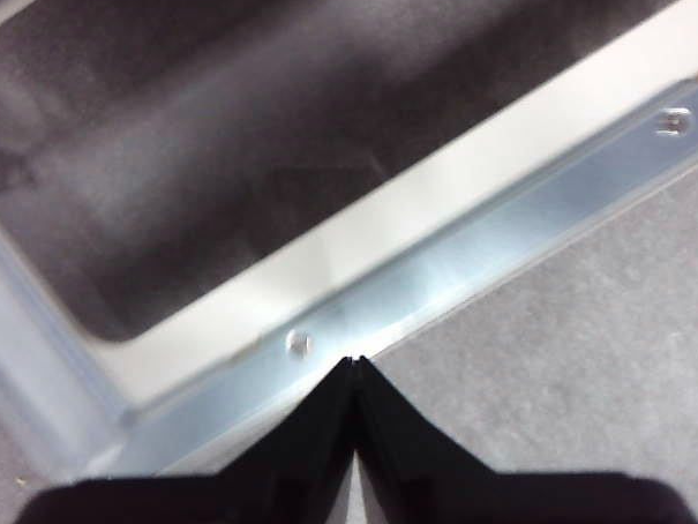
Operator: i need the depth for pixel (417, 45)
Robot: Looks like 19.1 centimetres.
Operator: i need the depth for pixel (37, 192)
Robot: Looks like 19.7 centimetres.
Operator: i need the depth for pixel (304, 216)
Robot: Looks like 20.3 centimetres.
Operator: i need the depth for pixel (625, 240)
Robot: Looks like 21.2 centimetres.
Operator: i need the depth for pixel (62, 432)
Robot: Looks like 16.2 centimetres.
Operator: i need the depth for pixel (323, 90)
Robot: Looks like 19.3 centimetres.
